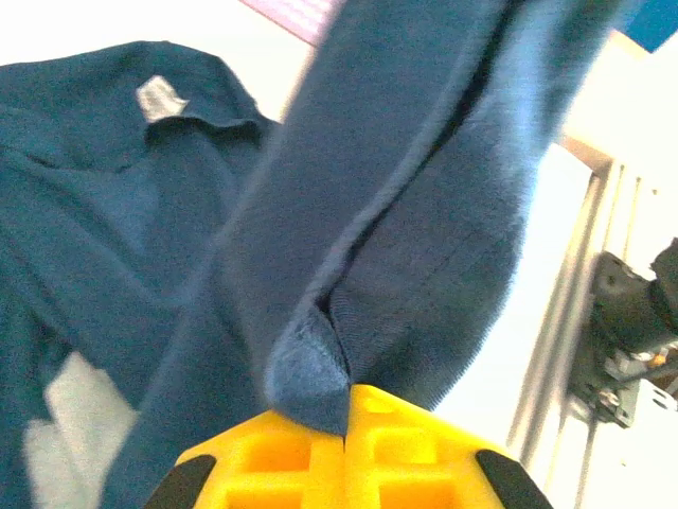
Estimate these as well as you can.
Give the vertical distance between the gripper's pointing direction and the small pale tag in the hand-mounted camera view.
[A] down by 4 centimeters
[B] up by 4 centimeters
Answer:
B
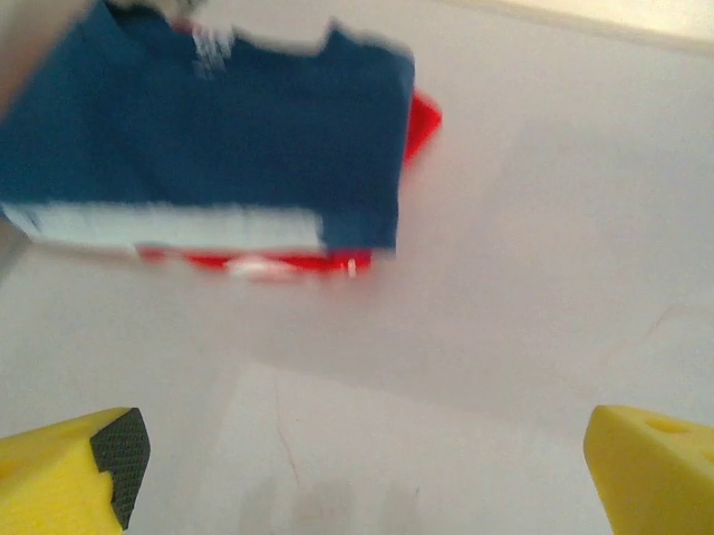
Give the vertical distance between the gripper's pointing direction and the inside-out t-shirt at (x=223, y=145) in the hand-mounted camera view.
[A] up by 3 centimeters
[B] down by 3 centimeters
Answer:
A
